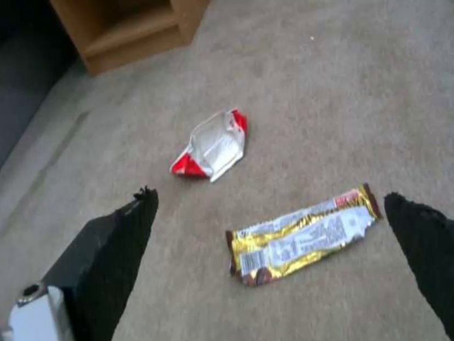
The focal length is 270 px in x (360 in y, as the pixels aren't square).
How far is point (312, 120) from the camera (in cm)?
49.1
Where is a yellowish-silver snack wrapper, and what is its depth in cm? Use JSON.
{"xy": [271, 249], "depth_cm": 35.7}
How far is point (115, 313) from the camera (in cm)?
8.8
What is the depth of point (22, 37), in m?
0.92
